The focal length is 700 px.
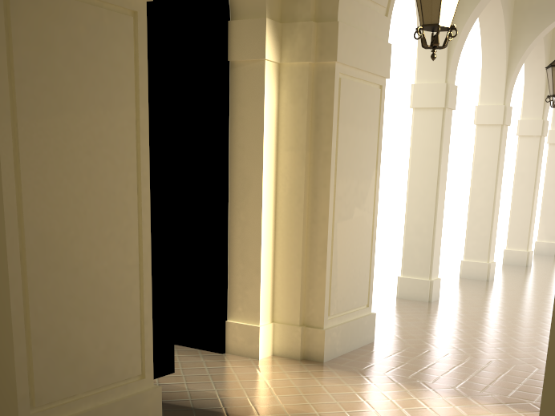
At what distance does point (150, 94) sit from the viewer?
25.1ft

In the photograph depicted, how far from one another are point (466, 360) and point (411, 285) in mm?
4609

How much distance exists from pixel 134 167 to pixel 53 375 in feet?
5.85

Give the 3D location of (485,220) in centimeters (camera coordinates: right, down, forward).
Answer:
(491, 28, 1666)

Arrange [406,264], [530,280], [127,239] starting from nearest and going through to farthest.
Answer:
[127,239], [406,264], [530,280]

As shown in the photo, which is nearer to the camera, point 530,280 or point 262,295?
point 262,295

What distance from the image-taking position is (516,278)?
17.2 metres

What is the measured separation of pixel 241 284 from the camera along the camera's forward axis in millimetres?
8929

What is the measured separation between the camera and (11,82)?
4999mm

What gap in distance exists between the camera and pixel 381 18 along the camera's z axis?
9.49m

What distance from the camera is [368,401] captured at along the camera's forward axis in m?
7.18

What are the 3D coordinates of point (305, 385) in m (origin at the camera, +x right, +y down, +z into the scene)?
(0.30, 1.97, 7.70)

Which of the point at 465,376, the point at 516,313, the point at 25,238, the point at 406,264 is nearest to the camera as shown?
the point at 25,238

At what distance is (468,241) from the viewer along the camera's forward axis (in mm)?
16885

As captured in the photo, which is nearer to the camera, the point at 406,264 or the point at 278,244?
the point at 278,244

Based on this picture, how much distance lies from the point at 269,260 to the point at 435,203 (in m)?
5.48

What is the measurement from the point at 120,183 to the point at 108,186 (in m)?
0.13

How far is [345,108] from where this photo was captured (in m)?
8.86

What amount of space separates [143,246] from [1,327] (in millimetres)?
1408

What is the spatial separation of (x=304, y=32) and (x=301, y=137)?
115 cm

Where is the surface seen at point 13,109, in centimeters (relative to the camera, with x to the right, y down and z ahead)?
(-175, -63, 501)

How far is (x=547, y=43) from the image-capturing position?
19.3 metres

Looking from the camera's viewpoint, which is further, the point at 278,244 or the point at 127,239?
the point at 278,244
